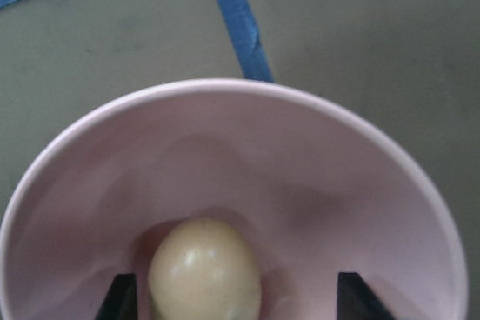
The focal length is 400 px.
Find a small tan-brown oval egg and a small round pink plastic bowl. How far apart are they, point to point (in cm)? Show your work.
Small tan-brown oval egg: pixel (205, 288), depth ≈ 13.3 cm
Small round pink plastic bowl: pixel (318, 178), depth ≈ 14.3 cm
Offset across the image ≈ 5.4 cm
Depth offset = 14.3 - 13.3 = 1.0 cm
Distance = √(offset across the image² + depth offset²) = √(5.4² + 1.0²) = 5.5 cm
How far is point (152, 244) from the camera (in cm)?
16.9
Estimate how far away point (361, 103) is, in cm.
15.1
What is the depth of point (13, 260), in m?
0.122
